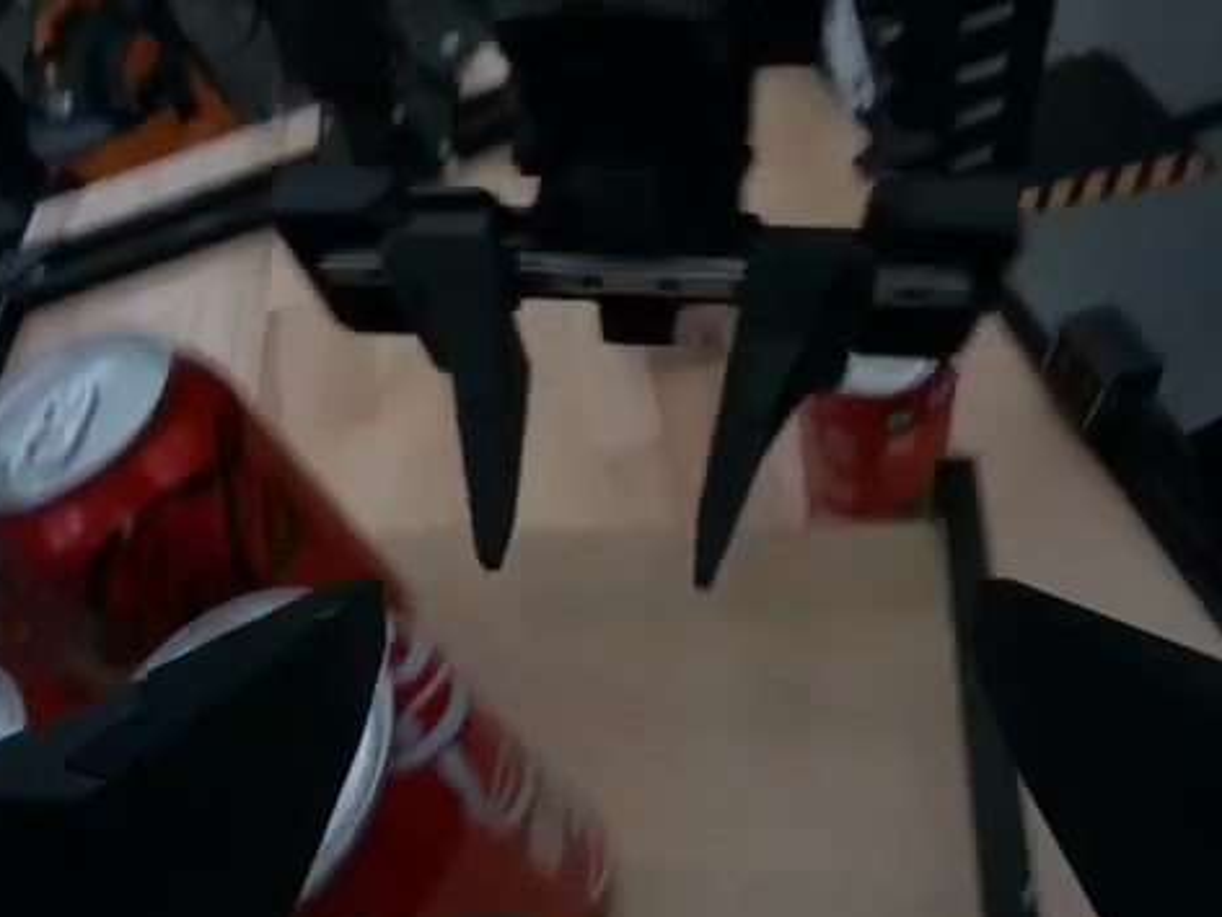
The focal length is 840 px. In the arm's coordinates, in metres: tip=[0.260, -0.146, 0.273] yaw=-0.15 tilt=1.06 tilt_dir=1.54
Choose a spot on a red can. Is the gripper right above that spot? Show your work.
Red can: at (133, 488)
Where the gripper would land: (765, 888)
Offset right in the image ≈ -0.126 m
Offset up in the image ≈ 0.063 m
Image right, in the arm's axes = (cos(yaw), sin(yaw)) = (cos(-0.15), sin(-0.15)) = (0.989, -0.149)
Image up, in the arm's axes = (-sin(yaw), cos(yaw)) = (0.149, 0.989)
Move = offset right · image right + offset up · image up = -0.126 · (0.989, -0.149) + 0.063 · (0.149, 0.989) = (-0.115, 0.081) m
Target = tip + move = (0.260, -0.146) + (-0.115, 0.081) = (0.145, -0.065) m
Length of the move = √((-0.115)² + 0.081²) = 0.141 m
Lined up (within 0.02 m)? 0.141 ≥ 0.02, so no
